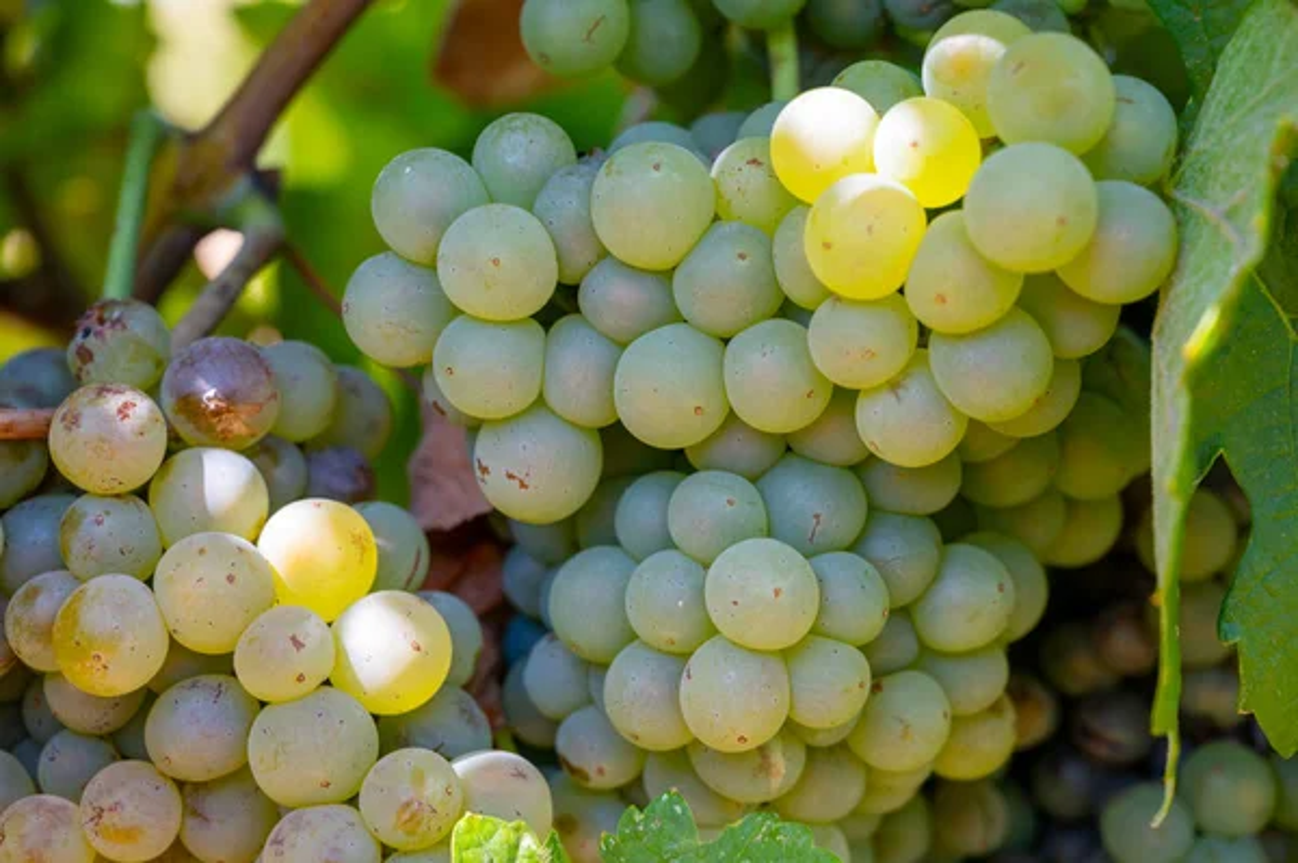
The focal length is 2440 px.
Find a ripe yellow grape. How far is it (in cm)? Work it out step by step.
Position in the image: (321, 554)
Edges: (282, 509), (355, 600)
Apparent size = √((355 - 282)² + (600 - 509)²) = 117 px
Real size ≈ 1.3 cm
Distance from the camera = focal length · real size / apparent size = 2440 · 1.3 / 117 = 27.1 cm
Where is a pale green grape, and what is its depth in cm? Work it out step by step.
Position in the image: (312, 749)
Edges: (254, 771), (373, 725)
Apparent size = √((373 - 254)² + (771 - 725)²) = 128 px
Real size ≈ 1.4 cm
Distance from the camera = focal length · real size / apparent size = 2440 · 1.4 / 128 = 26.7 cm
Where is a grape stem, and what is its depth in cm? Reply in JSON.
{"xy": [784, 61], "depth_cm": 30.8}
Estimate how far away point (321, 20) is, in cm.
35.3
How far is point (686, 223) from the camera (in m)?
0.28
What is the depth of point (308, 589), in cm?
27.7
